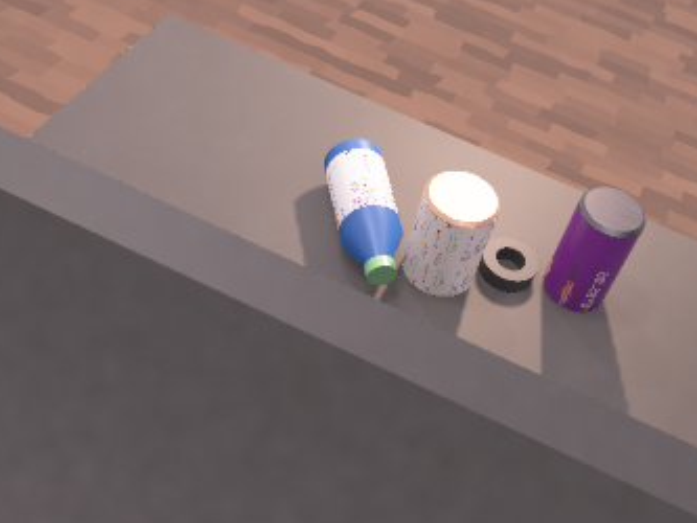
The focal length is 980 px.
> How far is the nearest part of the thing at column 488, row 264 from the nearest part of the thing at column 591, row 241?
0.009 metres
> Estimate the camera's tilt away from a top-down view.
42°
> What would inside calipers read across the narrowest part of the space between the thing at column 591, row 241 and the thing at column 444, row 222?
0.074 metres
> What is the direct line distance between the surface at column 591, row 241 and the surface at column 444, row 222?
0.143 metres
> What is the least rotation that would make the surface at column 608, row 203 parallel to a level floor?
0°
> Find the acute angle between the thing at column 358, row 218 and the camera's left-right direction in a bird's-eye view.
80°
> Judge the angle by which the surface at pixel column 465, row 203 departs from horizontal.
0°
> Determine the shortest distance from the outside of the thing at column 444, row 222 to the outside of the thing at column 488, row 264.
0.009 metres
